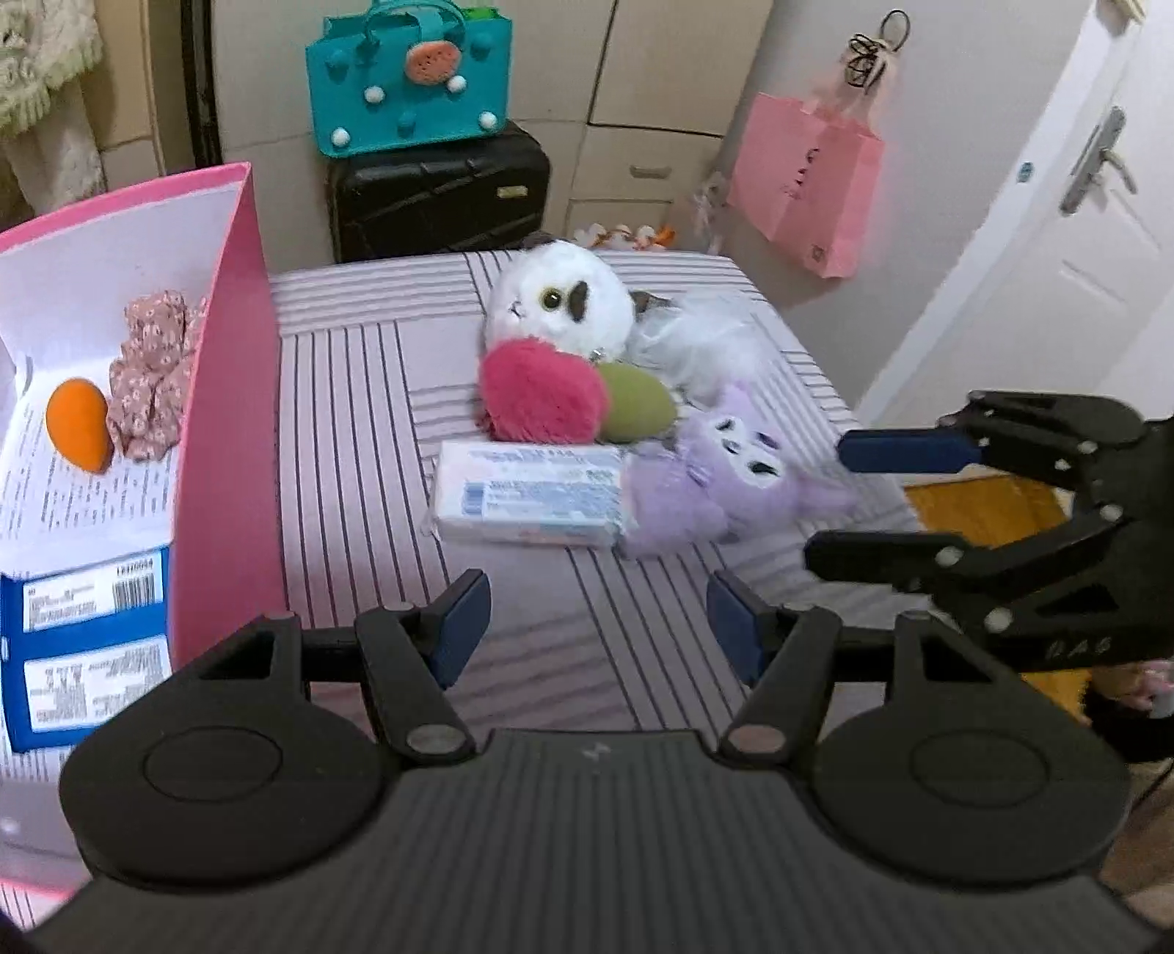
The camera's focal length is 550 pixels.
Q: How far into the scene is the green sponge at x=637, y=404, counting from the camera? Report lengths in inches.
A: 10.3
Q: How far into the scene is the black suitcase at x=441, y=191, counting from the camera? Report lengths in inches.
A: 29.1
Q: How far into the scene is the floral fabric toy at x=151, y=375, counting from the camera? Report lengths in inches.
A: 7.8
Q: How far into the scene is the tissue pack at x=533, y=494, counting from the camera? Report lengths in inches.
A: 8.9
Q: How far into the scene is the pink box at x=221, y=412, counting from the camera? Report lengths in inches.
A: 5.8
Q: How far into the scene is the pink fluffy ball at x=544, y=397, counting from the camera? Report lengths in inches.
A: 9.1
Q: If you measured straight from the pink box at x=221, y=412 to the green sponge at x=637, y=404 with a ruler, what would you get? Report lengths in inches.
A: 7.2
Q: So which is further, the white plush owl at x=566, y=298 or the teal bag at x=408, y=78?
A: teal bag
